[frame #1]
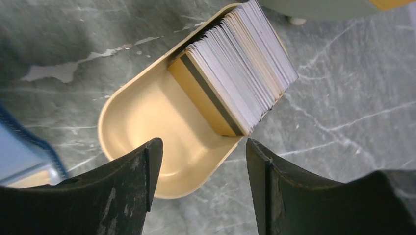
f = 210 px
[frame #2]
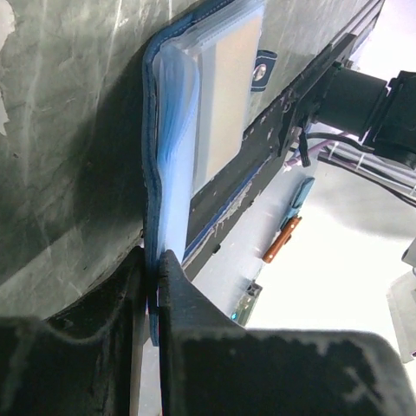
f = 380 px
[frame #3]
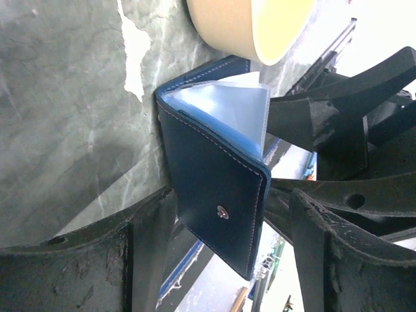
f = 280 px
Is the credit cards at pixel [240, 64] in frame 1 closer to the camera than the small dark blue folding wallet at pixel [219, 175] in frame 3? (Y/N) N.
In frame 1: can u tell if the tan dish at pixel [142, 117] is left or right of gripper left
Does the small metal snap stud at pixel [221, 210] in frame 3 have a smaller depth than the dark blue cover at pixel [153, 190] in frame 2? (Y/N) N.
